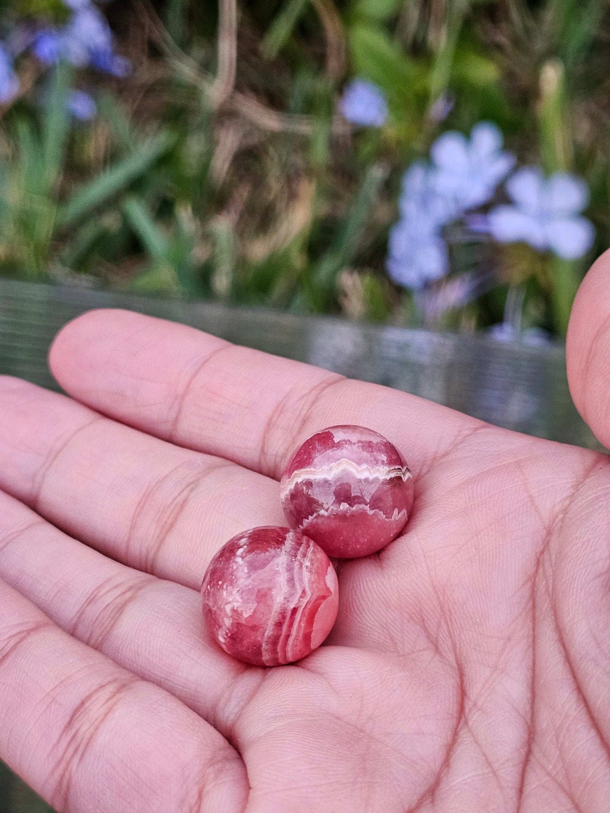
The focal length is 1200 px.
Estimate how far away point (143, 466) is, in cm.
22.1
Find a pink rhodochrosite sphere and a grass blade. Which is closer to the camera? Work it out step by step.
Pink rhodochrosite sphere: pixel (270, 597), depth ≈ 19.1 cm
Grass blade: pixel (114, 179), depth ≈ 29.9 cm
Compare the depths: 19.1 < 29.9
Closer: pink rhodochrosite sphere
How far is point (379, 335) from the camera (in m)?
0.262
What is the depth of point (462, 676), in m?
0.189
